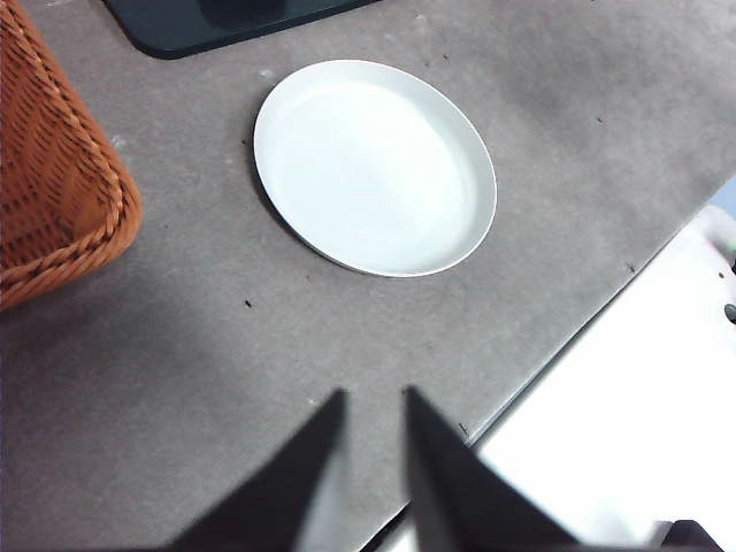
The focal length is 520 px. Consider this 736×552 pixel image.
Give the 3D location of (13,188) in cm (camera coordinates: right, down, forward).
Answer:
(-20.5, -5.0, 29.6)

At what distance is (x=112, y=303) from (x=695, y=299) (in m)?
0.465

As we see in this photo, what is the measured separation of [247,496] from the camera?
3.07 inches

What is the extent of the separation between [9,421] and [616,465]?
37.5 cm

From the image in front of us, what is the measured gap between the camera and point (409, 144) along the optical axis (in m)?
0.418

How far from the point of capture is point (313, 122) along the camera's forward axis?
1.293ft

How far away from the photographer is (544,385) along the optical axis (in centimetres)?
37.8

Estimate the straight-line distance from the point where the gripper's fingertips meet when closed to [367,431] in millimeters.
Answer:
207

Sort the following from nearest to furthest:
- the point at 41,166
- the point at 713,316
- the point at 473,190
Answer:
the point at 41,166
the point at 473,190
the point at 713,316

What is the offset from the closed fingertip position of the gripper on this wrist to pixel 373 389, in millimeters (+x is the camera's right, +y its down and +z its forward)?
(-3, 42, 208)

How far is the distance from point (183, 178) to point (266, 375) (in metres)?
0.142

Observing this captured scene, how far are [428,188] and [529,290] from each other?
0.112 metres

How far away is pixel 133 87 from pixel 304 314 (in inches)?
7.71

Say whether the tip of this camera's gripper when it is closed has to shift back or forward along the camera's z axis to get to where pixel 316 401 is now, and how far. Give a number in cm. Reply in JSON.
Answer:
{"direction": "forward", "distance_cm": 19.4}

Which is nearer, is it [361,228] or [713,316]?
[361,228]

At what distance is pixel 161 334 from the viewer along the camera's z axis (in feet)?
0.991

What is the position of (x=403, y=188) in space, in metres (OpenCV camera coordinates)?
(0.020, -0.068, 0.399)

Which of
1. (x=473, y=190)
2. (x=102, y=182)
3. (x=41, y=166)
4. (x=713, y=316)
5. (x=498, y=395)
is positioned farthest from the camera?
(x=713, y=316)

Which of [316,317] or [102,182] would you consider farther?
[316,317]

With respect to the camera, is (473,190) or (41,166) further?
(473,190)

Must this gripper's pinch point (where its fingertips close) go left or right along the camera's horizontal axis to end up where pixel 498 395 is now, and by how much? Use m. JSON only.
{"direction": "right", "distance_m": 0.083}

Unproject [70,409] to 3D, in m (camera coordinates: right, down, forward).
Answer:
(-0.158, 0.069, 0.272)

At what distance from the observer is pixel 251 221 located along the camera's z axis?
1.146 feet

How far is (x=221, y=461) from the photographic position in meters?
0.287

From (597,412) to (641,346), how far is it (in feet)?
0.254

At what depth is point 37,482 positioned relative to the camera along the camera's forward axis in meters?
0.255

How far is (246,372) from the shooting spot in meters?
0.310
